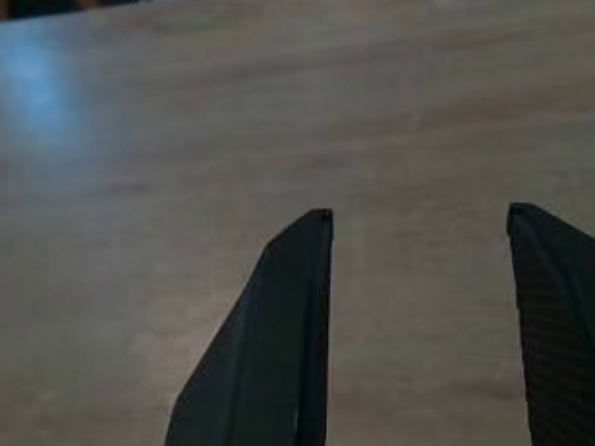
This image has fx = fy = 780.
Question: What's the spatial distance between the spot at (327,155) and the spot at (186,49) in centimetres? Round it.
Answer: 16

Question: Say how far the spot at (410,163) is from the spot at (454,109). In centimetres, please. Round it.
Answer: 5

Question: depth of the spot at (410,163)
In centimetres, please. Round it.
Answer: 33

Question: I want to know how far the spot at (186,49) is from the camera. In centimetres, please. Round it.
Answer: 46

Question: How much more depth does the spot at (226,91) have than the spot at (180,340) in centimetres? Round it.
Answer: 14

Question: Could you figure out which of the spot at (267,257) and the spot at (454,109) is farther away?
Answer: spot at (454,109)

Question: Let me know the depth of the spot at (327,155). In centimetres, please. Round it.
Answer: 34

